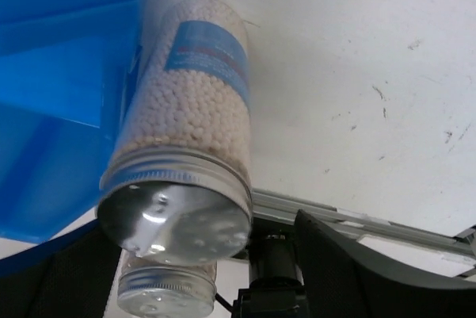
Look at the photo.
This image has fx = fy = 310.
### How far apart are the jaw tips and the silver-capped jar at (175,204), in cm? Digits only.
5.0

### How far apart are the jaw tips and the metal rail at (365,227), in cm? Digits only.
30.8

